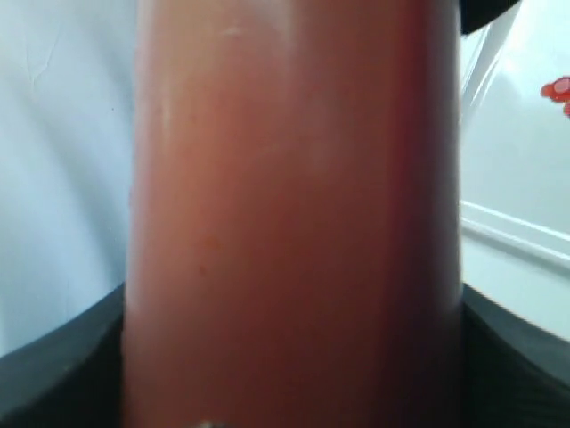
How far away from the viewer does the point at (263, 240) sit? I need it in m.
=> 0.072 metres
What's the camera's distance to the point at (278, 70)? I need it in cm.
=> 7.2 centimetres
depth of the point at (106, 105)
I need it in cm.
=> 100.7 centimetres
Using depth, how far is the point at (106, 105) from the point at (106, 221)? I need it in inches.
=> 10.4 inches
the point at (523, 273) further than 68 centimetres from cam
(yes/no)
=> no
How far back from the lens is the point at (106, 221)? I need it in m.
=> 1.010 metres
